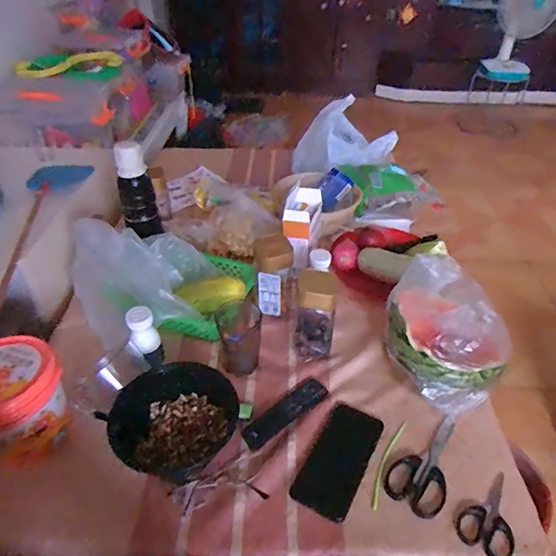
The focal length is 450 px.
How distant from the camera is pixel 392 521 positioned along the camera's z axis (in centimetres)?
56.1

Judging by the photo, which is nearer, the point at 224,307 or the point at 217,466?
the point at 217,466

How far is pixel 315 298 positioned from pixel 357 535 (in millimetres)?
315

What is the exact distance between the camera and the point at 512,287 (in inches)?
66.80

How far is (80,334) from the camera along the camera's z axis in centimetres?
80.4

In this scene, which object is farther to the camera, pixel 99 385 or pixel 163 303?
pixel 163 303

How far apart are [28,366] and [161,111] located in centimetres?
137.1

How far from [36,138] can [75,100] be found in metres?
0.178

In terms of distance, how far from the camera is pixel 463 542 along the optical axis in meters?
0.544

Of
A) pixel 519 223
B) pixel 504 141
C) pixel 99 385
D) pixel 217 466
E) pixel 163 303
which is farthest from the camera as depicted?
pixel 504 141

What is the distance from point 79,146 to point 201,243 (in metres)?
0.526

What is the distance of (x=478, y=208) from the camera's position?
78.05 inches

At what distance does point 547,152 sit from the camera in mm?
2362

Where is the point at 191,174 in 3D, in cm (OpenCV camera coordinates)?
(-24.5, -29.3, 128.5)

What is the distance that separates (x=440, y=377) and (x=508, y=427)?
761mm

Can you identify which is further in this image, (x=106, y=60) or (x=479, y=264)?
(x=479, y=264)

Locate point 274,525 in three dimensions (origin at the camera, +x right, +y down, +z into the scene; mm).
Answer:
(-4, 305, 558)

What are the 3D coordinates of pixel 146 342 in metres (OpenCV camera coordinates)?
(-0.205, 0.100, 0.705)

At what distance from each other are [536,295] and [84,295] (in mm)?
1527

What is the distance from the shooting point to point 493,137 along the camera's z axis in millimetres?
2510

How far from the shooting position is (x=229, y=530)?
1.813ft

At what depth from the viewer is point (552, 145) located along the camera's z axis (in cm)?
240.5

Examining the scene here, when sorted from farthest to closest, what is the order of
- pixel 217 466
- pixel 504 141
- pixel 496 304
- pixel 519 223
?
pixel 504 141 → pixel 519 223 → pixel 496 304 → pixel 217 466
